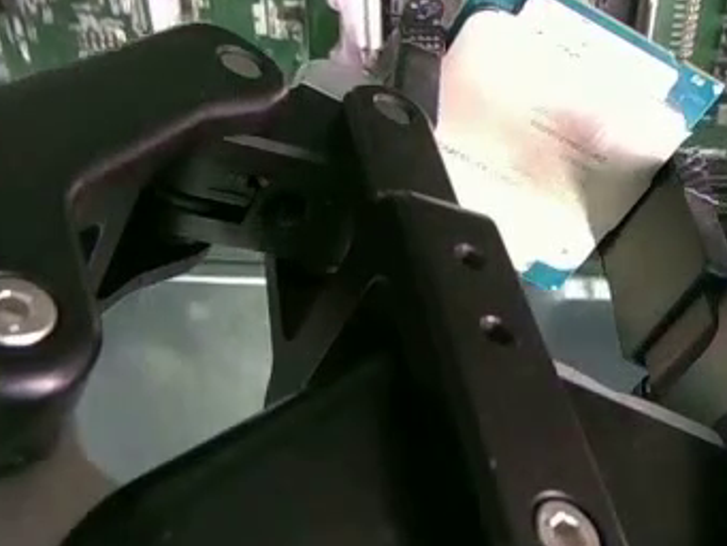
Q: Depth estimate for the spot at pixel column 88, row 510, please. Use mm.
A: 67 mm.
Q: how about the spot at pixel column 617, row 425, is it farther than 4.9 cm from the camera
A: Yes.
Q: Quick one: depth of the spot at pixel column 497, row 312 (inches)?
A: 3.1 in.
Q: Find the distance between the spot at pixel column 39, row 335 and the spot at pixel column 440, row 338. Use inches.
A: 1.2 in.
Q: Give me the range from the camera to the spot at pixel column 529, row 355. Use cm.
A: 7.6 cm.
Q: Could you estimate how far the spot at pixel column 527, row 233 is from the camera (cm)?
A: 15.3 cm.
